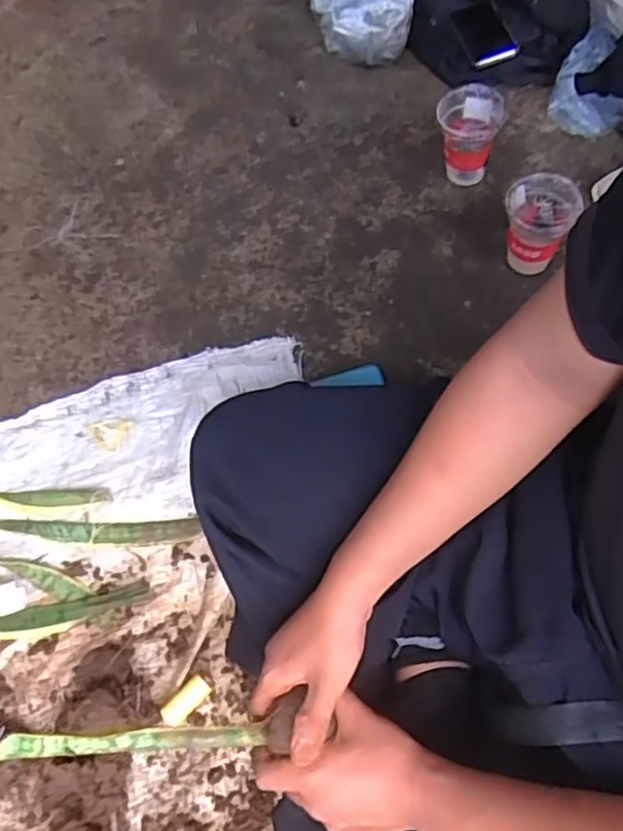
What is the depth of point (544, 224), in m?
0.833
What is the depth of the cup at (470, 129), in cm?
95.4
